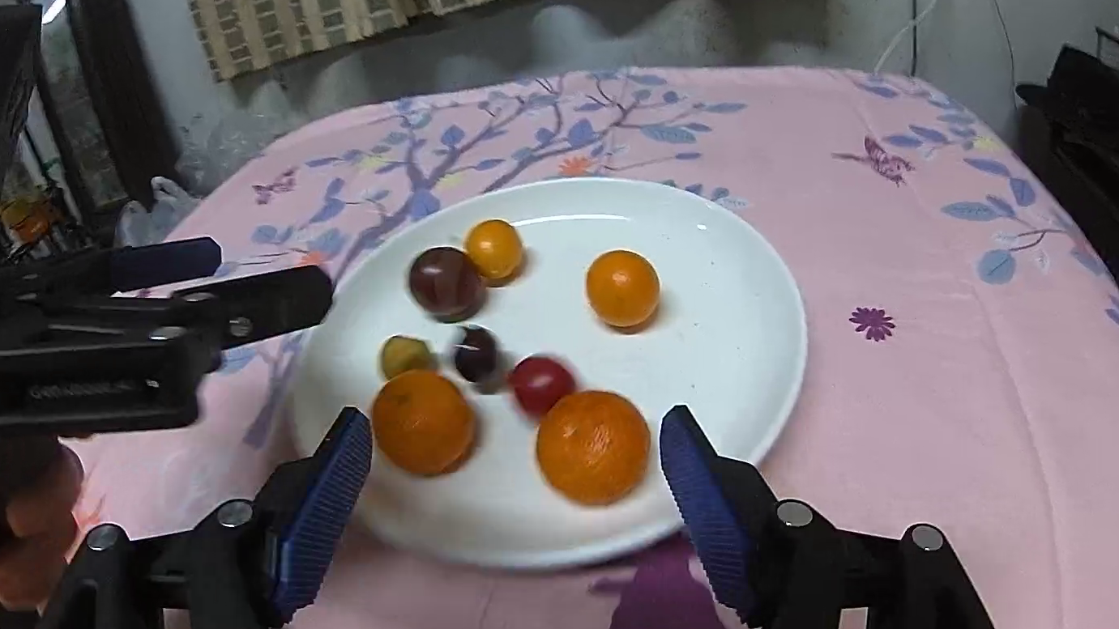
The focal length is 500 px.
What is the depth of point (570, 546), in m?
0.150
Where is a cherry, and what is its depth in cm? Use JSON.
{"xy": [476, 354], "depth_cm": 22.5}
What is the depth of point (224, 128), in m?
1.074
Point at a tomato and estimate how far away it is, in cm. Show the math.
Location: (540, 384)
Edges: (516, 400), (563, 365)
Apparent size = sqrt((563 - 516)^2 + (400 - 365)^2) = 59 px
True size: about 2.5 cm
Depth = focal length * true size / apparent size = 500 * 2.5 / 59 = 21.2 cm
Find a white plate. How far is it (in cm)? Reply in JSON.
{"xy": [741, 285], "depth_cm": 24.1}
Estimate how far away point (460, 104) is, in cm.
56.8
